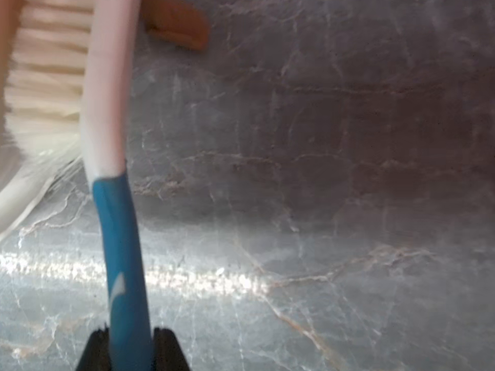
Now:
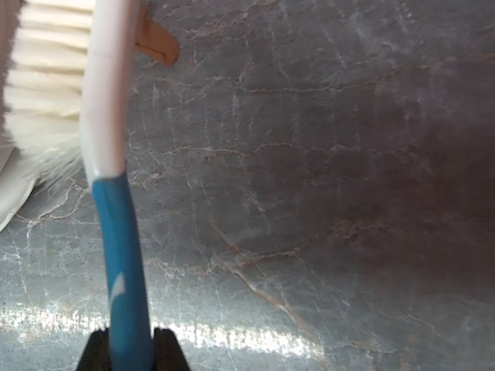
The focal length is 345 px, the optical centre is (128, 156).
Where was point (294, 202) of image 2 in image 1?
[333, 223]
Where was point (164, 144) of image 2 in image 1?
[185, 146]
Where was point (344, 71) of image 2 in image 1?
[410, 71]
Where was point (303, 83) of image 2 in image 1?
[358, 82]
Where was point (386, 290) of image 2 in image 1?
[422, 321]
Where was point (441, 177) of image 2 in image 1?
out of view
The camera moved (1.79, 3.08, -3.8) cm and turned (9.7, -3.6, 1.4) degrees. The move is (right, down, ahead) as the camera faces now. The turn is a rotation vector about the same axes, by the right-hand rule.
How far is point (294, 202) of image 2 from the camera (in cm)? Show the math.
Same point in image 1: (333, 223)
Lens distortion: small
Without the rotation = (333, 223) rotated by (-9.7, 3.6, -1.4) degrees = (377, 285)
Parallax in x = 377 - 294 = 83 px
Pixels from centre = 377 - 128 = 249 px
Depth = (focal length × move right - pixels from centre × move ahead) / parallax = (345 × 1.79 - 249 × (-3.8)) / 83 = (617.55 - (-946.2)) / 83 = 1563.75 / 83 = 18.8 cm
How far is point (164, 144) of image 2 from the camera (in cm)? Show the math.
Same point in image 1: (185, 146)
Lens distortion: small
Without the rotation = (185, 146) rotated by (-9.7, 3.6, -1.4) degrees = (209, 203)
Parallax in y = 203 - 144 = 59 px
Pixels from centre = 203 - 156 = 47 px
Depth = (focal length × move down - pixels from centre × move ahead) / parallax = (345 × 3.08 - 47 × (-3.8)) / 59 = (1062.6 - (-178.6)) / 59 = 1241.2 / 59 = 21.0 cm
